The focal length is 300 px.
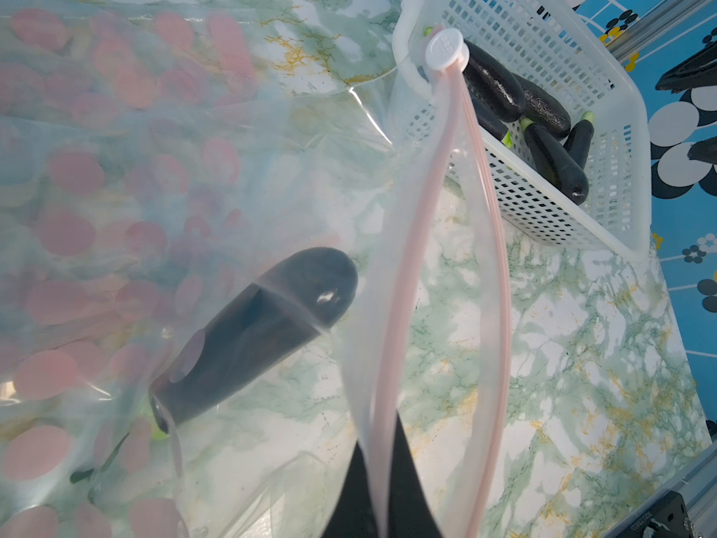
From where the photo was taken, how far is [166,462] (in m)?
0.214

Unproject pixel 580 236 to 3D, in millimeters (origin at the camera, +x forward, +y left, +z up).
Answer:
(334, -259, 36)

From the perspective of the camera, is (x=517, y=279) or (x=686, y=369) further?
(x=686, y=369)

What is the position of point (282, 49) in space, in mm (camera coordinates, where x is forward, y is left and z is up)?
(302, 77, 211)

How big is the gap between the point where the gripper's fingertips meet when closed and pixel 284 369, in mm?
172

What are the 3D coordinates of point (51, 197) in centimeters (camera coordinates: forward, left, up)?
(21.6, 20.9, 4.6)

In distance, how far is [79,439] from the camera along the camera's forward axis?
20.1 cm

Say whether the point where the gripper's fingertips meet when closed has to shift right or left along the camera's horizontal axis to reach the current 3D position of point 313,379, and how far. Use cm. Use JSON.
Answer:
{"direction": "left", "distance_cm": 4.3}

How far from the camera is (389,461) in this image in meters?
0.073

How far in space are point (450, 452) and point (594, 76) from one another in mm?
497

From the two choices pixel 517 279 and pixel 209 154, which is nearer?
pixel 209 154

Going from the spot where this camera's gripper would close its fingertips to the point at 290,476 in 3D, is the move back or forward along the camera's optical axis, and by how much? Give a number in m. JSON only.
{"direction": "forward", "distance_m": 0.145}

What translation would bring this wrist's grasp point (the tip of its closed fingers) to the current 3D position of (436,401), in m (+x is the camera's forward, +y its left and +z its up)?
(0.208, -0.074, -0.078)

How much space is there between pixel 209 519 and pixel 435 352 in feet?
0.722

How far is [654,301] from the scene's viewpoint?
1.662 ft

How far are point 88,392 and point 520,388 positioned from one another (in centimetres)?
39.3

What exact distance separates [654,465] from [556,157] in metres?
0.439

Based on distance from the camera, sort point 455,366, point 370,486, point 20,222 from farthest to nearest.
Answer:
1. point 455,366
2. point 20,222
3. point 370,486

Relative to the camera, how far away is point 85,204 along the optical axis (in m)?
0.222

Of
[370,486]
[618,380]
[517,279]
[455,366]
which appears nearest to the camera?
[370,486]

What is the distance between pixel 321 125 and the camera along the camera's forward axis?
11.99 inches

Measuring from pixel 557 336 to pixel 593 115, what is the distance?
0.321 meters

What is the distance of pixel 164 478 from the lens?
21.3 cm

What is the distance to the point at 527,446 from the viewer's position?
13.37 inches

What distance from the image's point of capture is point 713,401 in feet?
1.767

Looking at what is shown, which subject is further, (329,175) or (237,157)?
(329,175)

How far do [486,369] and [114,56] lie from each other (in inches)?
17.32
